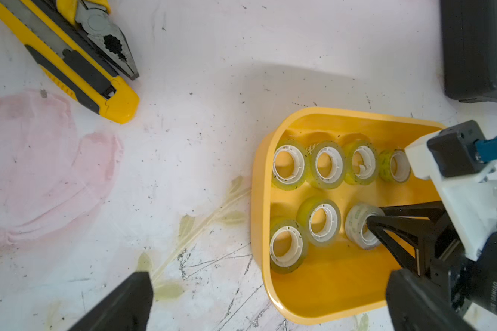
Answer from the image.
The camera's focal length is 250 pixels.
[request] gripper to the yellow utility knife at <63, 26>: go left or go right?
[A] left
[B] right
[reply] [A] left
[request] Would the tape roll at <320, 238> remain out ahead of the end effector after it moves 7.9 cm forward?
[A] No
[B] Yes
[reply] [B] Yes
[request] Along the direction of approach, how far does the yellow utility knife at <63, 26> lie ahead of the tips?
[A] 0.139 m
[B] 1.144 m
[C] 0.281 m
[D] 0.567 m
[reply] [A] 0.139 m
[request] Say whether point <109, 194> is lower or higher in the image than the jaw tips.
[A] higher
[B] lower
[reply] [A] higher
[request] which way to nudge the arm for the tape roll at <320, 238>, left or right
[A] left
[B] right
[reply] [B] right
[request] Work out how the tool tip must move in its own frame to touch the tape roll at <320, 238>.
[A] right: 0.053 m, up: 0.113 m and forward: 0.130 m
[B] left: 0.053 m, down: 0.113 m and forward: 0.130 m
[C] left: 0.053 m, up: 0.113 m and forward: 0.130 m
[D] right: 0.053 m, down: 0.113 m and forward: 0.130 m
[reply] [D] right: 0.053 m, down: 0.113 m and forward: 0.130 m
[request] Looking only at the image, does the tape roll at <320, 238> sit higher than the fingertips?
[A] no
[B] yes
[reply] [B] yes
